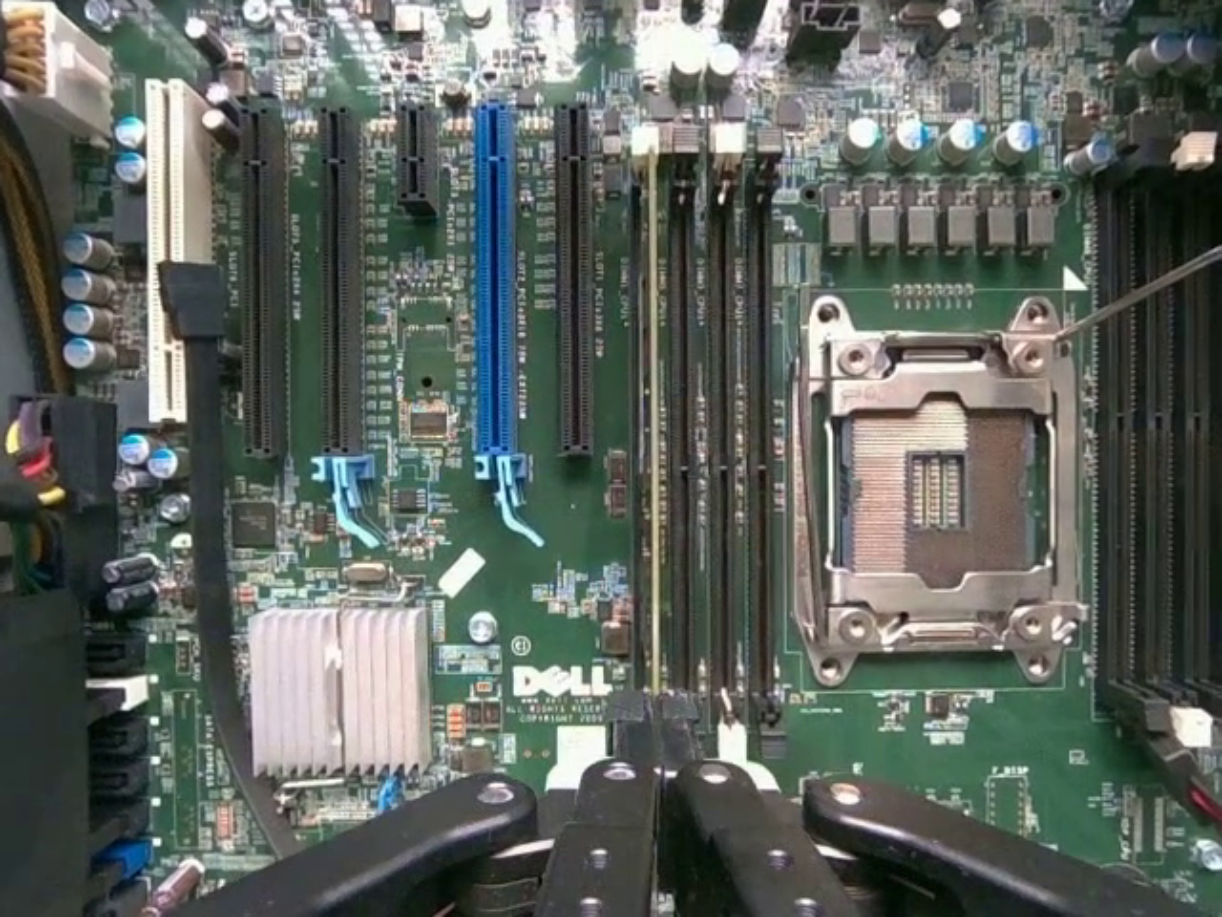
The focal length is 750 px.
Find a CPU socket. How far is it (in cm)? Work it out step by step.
Location: (936, 440)
Opposite edges: (935, 334), (938, 653)
Size in pixels = sqrt((938 - 935)^2 + (653 - 334)^2) = 319 px
Actual size: about 8.3 cm
Distance from the camera = focal length * actual size / size in pixels = 750 * 8.3 / 319 = 19.5 cm
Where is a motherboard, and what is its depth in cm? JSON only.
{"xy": [663, 453], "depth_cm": 19.8}
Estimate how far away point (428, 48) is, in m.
0.20
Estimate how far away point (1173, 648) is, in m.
0.20
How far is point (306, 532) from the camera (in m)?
0.20
